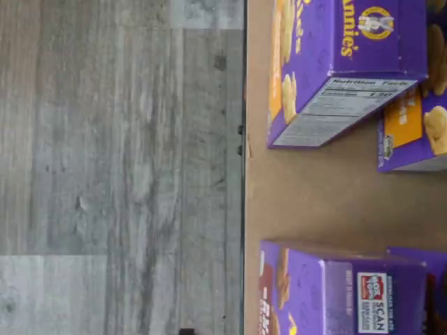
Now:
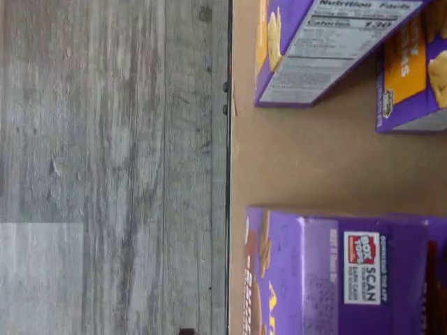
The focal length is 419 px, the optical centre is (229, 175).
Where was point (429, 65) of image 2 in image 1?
[424, 117]
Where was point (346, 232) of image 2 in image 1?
[359, 273]
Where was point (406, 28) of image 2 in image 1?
hidden
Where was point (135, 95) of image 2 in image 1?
[155, 136]
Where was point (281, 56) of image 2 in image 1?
[296, 113]
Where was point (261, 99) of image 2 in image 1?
[274, 143]
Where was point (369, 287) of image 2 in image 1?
[379, 318]
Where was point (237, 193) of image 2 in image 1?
[252, 228]
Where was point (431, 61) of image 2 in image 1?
[426, 113]
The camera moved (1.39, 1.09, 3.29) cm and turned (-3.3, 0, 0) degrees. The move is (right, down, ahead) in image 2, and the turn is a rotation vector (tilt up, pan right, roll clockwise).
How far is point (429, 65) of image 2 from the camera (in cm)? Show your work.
In image 1: (424, 117)
Lens distortion: small
Without the rotation = (424, 117) rotated by (3.3, 0, 0) degrees = (426, 92)
Disparity in y = 92 − 65 = 27 px
Pixels from centre = 92 − 175 = -83 px
Depth = (focal length × move down − pixels from centre × move ahead) / disparity = (419 × 1.09 − (-83) × 3.29) / 27 = (456.71 − (-273.07)) / 27 = 729.78 / 27 = 27.0 cm
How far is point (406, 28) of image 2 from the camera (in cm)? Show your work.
In image 1: hidden, so can't triangulate
Estimated depth ≈ 30.2 cm
